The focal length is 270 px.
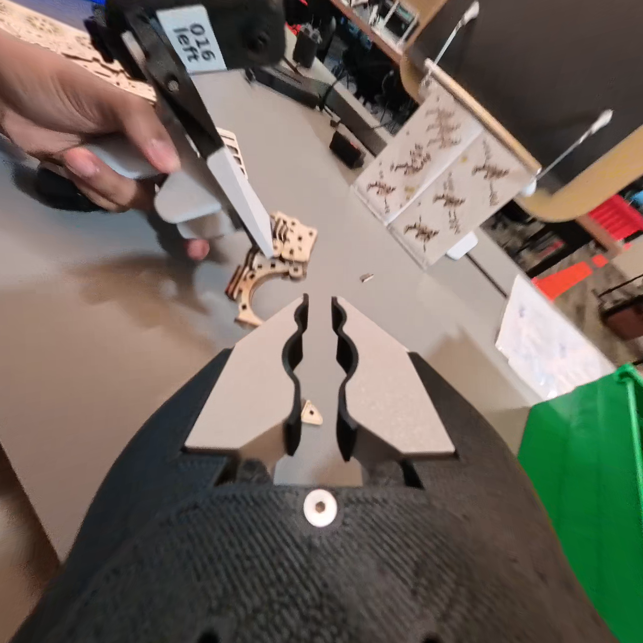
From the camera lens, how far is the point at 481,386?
0.316m

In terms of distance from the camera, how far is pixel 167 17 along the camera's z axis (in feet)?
0.562

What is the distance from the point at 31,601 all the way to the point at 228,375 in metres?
0.132

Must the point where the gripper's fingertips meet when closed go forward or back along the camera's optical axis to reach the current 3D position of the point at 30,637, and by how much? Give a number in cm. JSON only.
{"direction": "back", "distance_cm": 11.3}

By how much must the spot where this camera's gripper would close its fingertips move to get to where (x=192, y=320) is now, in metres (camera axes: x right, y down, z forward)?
(-0.095, 0.014, 0.045)

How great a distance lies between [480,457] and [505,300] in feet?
1.642

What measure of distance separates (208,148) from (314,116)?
17.65 inches

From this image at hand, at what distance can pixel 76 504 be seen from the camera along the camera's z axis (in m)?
0.127

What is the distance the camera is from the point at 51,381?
14.5 centimetres

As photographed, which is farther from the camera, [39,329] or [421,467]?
[39,329]

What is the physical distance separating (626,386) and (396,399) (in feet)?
1.027

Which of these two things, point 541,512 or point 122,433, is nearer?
point 541,512

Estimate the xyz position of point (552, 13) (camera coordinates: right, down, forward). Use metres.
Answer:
(0.272, -0.362, 0.317)

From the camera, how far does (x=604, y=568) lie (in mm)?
150

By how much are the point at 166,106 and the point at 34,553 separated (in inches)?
9.40

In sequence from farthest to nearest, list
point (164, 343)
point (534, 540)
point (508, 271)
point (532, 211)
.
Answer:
1. point (508, 271)
2. point (532, 211)
3. point (164, 343)
4. point (534, 540)

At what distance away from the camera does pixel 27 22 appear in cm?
26.2

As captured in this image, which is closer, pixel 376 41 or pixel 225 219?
pixel 225 219

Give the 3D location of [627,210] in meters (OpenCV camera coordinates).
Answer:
(1.366, -0.498, 1.206)

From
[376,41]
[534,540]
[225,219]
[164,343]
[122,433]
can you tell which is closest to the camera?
[534,540]

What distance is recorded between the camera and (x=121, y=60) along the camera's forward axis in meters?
0.187

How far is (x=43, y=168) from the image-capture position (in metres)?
0.176

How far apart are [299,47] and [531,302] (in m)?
0.726

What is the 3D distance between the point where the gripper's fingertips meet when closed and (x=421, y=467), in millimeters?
106

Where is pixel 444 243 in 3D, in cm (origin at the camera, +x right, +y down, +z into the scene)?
(17.3, -10.9, 37.9)

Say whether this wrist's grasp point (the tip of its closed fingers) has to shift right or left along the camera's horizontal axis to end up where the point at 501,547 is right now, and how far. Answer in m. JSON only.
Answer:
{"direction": "right", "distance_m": 0.030}

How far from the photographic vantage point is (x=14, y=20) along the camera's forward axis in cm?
25.3
